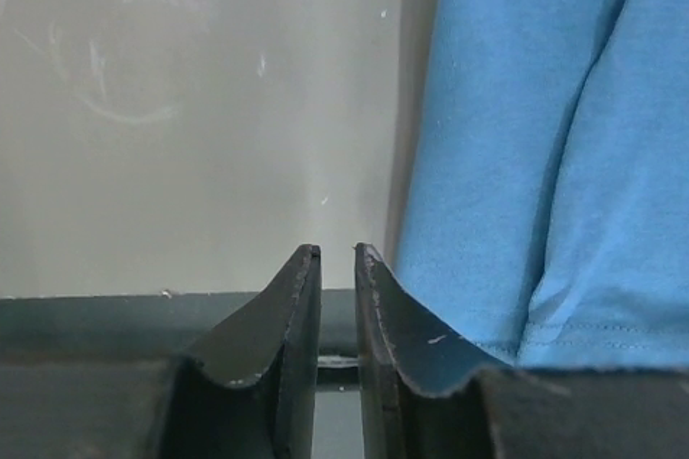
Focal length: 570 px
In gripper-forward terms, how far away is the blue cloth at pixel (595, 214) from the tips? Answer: 30 mm.
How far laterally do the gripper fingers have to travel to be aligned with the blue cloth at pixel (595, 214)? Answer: Maybe 84 mm right.
